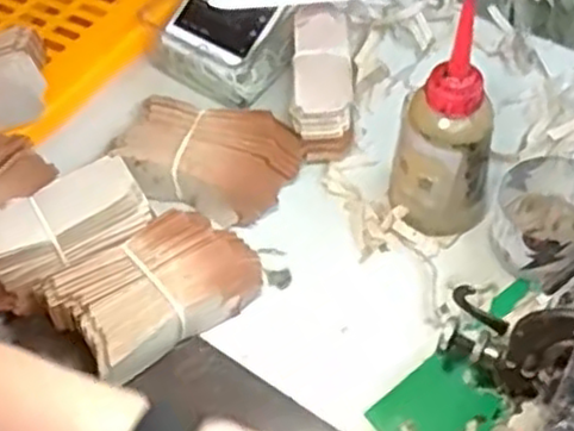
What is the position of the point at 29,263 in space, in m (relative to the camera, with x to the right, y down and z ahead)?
(-0.153, 0.029, 0.495)

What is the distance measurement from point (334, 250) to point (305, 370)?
3.53 inches

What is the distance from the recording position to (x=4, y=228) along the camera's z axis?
493 millimetres

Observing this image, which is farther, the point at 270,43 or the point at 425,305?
the point at 270,43

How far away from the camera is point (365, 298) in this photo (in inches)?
20.77

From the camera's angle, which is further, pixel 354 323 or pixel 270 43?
pixel 270 43

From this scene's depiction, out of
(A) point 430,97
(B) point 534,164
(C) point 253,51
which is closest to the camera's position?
(A) point 430,97

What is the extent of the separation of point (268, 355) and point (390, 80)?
0.791 ft

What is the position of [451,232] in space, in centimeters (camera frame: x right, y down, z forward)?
(11.2, 1.2, 54.8)

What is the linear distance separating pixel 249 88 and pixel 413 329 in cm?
22.1

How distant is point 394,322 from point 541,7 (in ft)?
1.79

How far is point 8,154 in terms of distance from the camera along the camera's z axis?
0.54 meters

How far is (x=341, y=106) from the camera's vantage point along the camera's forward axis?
539mm

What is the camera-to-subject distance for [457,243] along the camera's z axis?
1.789 feet

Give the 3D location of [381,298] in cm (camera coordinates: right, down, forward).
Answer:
(6.2, 5.4, 52.6)

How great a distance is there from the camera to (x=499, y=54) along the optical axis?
0.64 m

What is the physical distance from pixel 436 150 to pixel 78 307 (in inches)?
9.06

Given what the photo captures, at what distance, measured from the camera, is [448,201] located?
522mm

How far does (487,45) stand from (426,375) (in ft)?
0.96

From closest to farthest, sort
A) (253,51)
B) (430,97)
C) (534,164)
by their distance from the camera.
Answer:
(430,97) < (534,164) < (253,51)

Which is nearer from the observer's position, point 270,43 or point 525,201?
point 525,201

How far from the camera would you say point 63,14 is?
2.218 feet

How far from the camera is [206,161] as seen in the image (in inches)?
21.51
